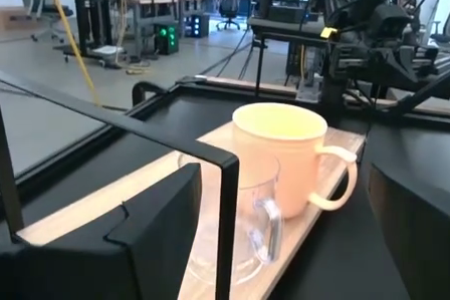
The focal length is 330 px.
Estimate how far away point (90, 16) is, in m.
4.299
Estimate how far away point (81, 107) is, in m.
0.164
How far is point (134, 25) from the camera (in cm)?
449.1
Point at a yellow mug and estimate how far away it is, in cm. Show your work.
Position in the image: (278, 119)
Endpoints: (264, 103), (335, 209)
Size in the image = sqrt((335 - 264)**2 + (209 - 103)**2) = 128 px
Actual size ~ 12.0 cm
Depth = focal length * actual size / size in the image = 330 * 12.0 / 128 = 30.9 cm
